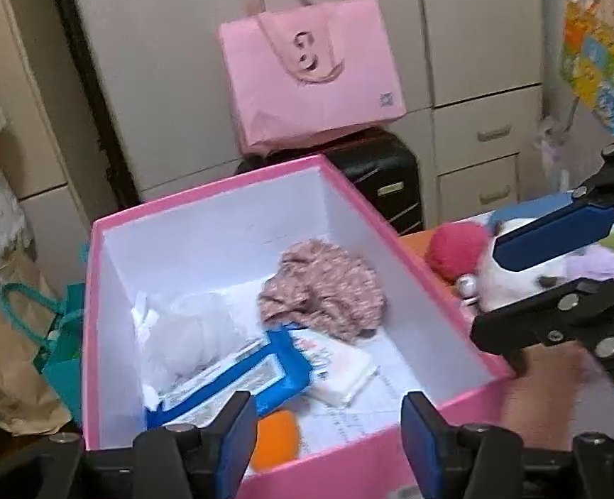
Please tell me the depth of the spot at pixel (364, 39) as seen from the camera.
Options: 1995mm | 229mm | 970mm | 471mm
970mm
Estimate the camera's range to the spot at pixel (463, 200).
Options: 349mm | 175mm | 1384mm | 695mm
1384mm
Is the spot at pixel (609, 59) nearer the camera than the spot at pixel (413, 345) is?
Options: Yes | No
No
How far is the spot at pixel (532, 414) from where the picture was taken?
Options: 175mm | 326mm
326mm
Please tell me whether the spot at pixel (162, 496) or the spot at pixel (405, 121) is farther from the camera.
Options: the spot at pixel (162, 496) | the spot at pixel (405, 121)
the spot at pixel (405, 121)
